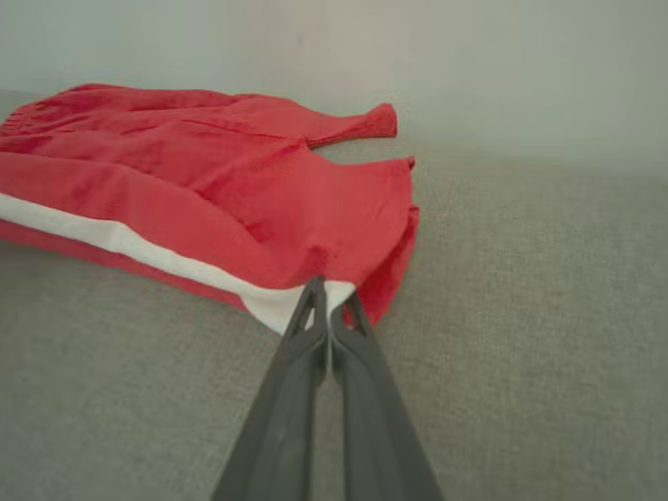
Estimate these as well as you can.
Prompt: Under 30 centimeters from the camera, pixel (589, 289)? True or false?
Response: True.

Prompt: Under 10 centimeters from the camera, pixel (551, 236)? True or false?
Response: False.

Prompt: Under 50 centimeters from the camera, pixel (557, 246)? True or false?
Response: True.

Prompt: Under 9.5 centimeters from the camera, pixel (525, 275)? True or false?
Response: False.

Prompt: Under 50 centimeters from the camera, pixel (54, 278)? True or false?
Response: True.

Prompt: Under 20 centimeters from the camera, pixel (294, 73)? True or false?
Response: False.

